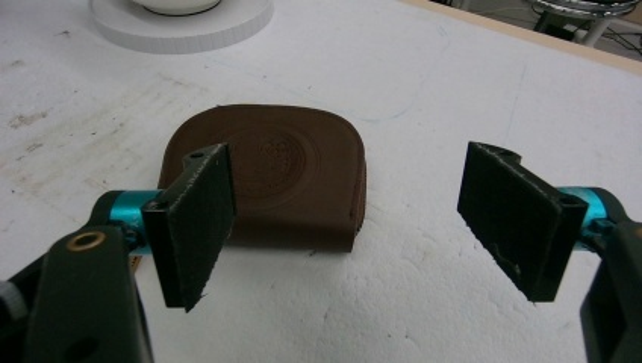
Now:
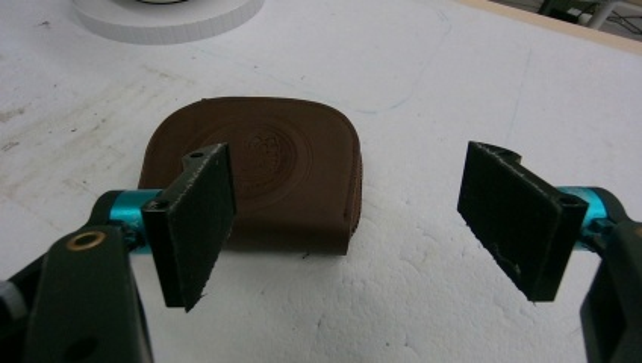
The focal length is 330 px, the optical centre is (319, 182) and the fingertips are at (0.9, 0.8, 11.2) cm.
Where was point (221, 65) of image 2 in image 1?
[232, 75]
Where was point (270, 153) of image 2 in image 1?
[281, 157]
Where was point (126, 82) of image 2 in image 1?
[142, 89]
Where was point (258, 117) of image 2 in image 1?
[269, 123]
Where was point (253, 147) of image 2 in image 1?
[265, 151]
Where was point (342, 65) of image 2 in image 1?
[347, 76]
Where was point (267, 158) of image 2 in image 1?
[278, 161]
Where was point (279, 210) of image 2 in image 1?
[289, 210]
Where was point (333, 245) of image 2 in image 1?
[339, 243]
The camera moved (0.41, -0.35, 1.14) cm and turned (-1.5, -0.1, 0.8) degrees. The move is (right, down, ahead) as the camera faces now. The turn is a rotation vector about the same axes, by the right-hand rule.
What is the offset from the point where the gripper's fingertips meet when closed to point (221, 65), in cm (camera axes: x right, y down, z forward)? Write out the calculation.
Same point in image 1: (232, 75)
Lens distortion: small
With the camera's turn undone = (232, 75) rotated by (1.5, 0.1, -0.8) degrees = (230, 67)
Parallax in x = 230 - 221 = 9 px, too small to triangulate
Depth ≈ 24.6 cm
Right of the camera = (x - centre x) * depth / focal length = (221 - 319) * 24.6 / 330 = -7.3 cm
Down from the camera = (y - centre y) * depth / focal length = (65 - 182) * 24.6 / 330 = -8.7 cm
Offset = (right, down, depth) - fingertips = (-7.3, -8.7, 24.6) - (0.9, 0.8, 11.2) = (-8.2, -9.5, 13.4) cm
Between the fingers? no
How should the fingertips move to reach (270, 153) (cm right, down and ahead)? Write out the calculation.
Same point in image 1: (281, 157)
Lens distortion: small, but there's too little parallax to triangulate reliably
Depth ≈ 16.3 cm
Right of the camera = (x - centre x) * depth / focal length = (270 - 319) * 16.3 / 330 = -2.4 cm
Down from the camera = (y - centre y) * depth / focal length = (153 - 182) * 16.3 / 330 = -1.4 cm
Offset = (right, down, depth) - fingertips = (-2.4, -1.4, 16.3) - (0.9, 0.8, 11.2) = (-3.3, -2.2, 5.1) cm
Between the fingers? no
